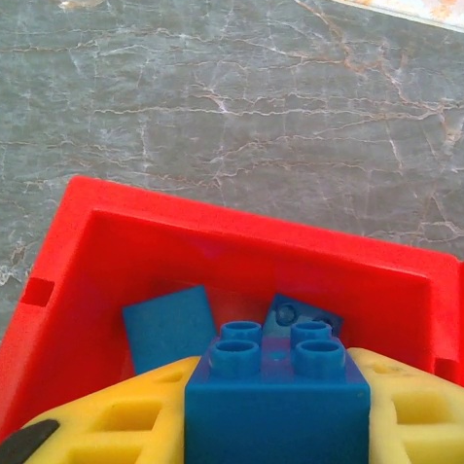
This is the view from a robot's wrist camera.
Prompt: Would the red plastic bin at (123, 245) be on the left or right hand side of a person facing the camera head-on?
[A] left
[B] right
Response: [B]

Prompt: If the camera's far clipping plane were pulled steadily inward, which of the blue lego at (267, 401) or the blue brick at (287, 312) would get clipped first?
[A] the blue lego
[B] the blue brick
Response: [B]

